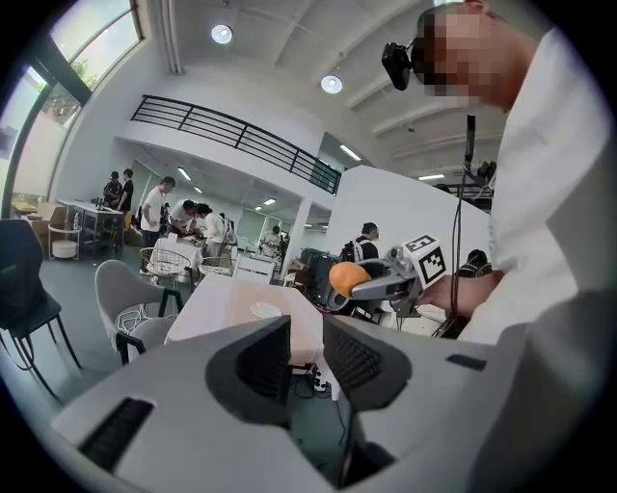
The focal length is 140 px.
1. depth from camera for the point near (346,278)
0.26 meters
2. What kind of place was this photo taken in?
It was taken in a large, white-walled indoor workspace with a high ceiling and an upper level.
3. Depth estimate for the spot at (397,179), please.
2.65 meters
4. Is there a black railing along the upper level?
Yes, there is.
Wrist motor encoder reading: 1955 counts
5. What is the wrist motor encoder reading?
1955 counts
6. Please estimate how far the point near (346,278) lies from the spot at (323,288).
2.61 meters
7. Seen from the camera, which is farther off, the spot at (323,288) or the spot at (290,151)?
The spot at (290,151)
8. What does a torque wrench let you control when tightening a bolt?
How much turning force is applied.
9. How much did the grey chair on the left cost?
The photo can't tell me that.
